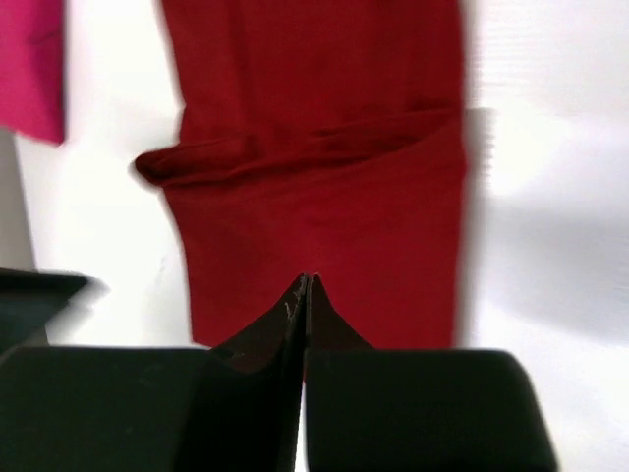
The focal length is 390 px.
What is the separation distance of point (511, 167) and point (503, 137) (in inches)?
0.72

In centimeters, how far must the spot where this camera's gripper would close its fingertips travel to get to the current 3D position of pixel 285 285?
18.4

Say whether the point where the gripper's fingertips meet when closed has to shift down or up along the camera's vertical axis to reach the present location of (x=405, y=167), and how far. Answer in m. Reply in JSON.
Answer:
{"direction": "up", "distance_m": 0.061}

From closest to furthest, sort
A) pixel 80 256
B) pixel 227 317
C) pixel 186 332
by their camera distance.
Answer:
pixel 227 317 < pixel 186 332 < pixel 80 256

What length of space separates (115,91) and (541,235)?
0.412 m

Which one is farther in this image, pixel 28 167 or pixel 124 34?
pixel 28 167

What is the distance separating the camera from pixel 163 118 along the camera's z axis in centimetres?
36.8

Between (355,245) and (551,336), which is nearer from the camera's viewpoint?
(551,336)

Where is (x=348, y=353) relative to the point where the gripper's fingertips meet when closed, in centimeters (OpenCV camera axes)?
(0.8, -0.8, -11.5)

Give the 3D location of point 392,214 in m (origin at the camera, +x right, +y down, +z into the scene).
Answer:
(0.047, -0.012, 0.264)

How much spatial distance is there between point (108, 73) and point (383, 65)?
0.310m

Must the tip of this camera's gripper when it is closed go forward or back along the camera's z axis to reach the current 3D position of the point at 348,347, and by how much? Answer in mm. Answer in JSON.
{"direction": "back", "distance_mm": 69}

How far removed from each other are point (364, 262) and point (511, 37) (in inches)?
6.53

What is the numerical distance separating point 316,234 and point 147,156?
201mm

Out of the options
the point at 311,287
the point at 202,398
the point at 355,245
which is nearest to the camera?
the point at 202,398

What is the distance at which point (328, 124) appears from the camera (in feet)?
0.886

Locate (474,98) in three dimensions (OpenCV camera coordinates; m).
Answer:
(0.089, -0.079, 0.226)

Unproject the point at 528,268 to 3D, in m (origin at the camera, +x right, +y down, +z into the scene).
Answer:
(0.124, 0.022, 0.233)

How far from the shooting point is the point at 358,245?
284 millimetres

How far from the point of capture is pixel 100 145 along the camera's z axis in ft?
1.419

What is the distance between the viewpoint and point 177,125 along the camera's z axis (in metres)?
0.359

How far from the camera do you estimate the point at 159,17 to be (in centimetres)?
33.9

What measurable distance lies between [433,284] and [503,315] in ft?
0.155

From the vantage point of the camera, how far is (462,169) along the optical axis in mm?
236

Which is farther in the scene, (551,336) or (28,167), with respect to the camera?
(28,167)

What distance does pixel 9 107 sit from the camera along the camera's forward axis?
449mm

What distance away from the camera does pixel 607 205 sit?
0.672 feet
